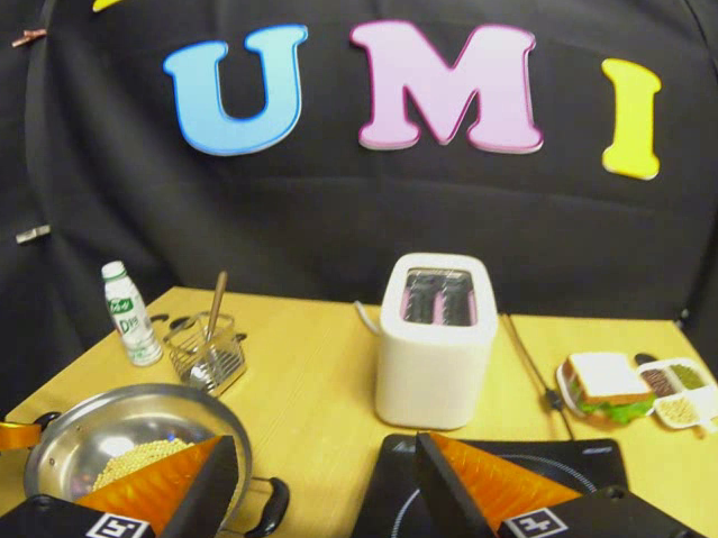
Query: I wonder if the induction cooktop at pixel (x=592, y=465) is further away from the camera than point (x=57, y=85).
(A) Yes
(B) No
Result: (B)
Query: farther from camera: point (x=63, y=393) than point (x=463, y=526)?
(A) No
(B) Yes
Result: (B)
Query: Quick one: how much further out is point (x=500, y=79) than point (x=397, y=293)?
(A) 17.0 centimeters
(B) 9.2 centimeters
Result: (A)
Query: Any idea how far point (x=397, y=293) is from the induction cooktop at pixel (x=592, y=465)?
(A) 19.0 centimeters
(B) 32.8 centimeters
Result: (B)
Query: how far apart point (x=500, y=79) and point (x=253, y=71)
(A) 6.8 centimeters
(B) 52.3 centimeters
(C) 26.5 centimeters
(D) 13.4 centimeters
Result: (B)
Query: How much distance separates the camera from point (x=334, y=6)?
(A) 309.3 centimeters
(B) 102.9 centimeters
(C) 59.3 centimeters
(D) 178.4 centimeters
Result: (C)
